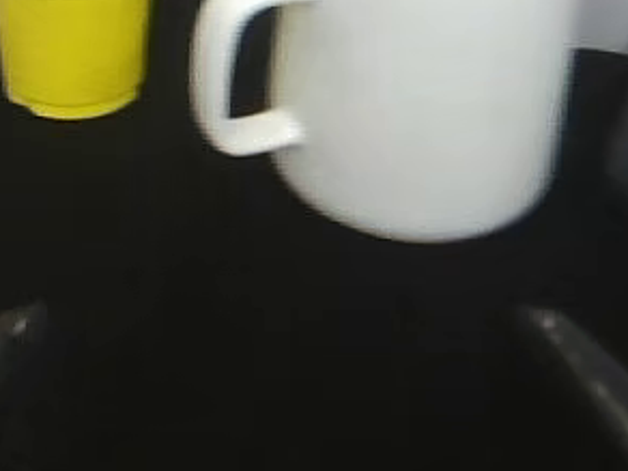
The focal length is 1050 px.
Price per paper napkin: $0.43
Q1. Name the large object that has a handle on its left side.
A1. A white mug

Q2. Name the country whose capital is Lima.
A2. Peru

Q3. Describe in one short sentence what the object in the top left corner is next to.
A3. It is next to a white mug, on the mug's left.

Q4. Is the gap between the camera and the white cup @ <431, 48> smaller than 5 inches? (Y/N)
A4. N

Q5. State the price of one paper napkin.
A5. $0.43

Q6. How much distance lies between the surface at <362, 289> and the surface at <467, 323>, point to point?
A6. Looks like 1 inch.

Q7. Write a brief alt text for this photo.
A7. Mug and yellow cup on black surface

